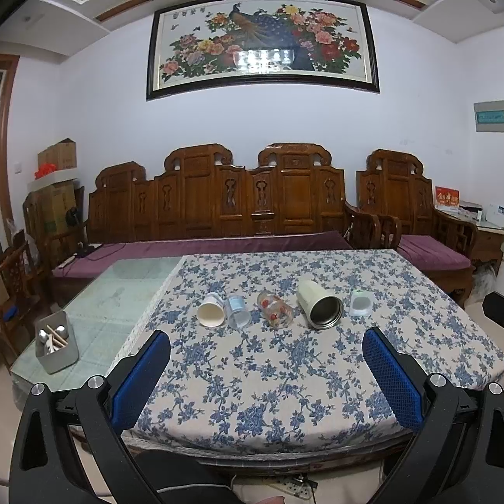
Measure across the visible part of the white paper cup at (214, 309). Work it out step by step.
Real size ≈ 6.8 cm
Edges: (197, 309), (224, 309)
Size in pixels = 224 - 197 = 27 px
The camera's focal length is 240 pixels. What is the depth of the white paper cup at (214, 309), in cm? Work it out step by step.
Distance = focal length · real size / size in pixels = 240 · 6.8 / 27 = 60.4 cm
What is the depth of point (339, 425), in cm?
31.8
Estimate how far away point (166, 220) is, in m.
1.675
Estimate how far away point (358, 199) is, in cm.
165.8
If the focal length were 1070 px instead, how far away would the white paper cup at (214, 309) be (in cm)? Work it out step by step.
Distance = focal length · real size / size in pixels = 1070 · 6.8 / 27 = 269.5 cm
